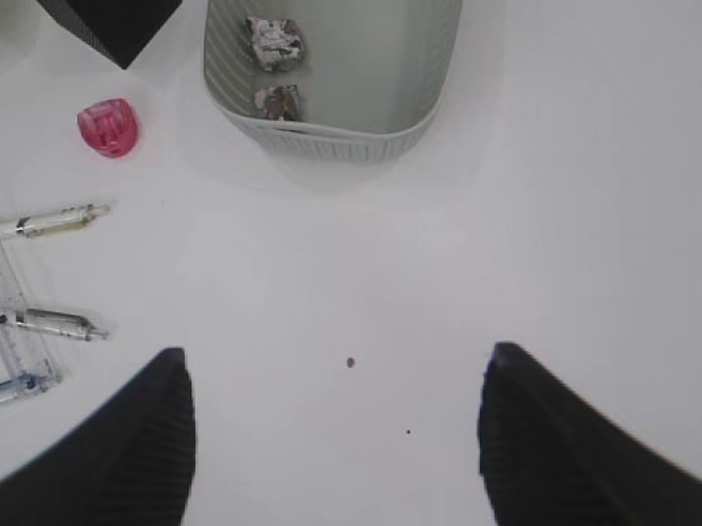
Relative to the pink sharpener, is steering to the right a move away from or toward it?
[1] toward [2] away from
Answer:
[2]
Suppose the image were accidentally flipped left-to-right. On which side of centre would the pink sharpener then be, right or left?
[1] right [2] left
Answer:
[1]
